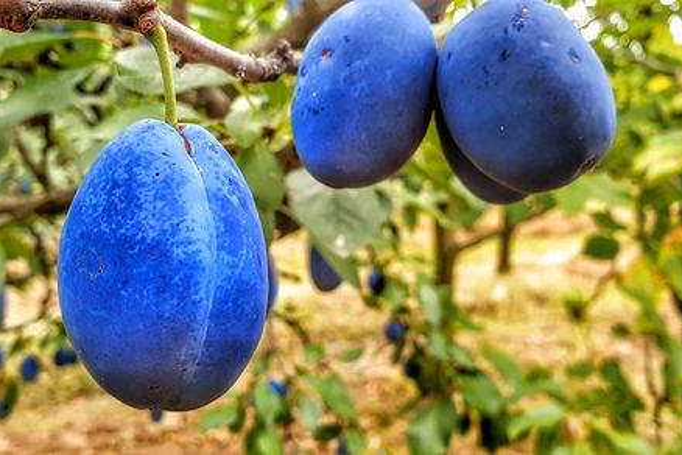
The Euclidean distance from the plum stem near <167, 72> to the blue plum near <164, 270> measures 3.7 cm.
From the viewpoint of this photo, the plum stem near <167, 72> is 23.5 cm away.
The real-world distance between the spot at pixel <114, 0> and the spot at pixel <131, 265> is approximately 5.2 cm.
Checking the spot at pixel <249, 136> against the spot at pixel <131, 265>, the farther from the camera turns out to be the spot at pixel <249, 136>.
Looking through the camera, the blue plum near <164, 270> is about 23.0 cm away.
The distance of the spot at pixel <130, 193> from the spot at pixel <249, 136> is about 8.1 cm.
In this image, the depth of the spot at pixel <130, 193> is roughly 23.4 cm.
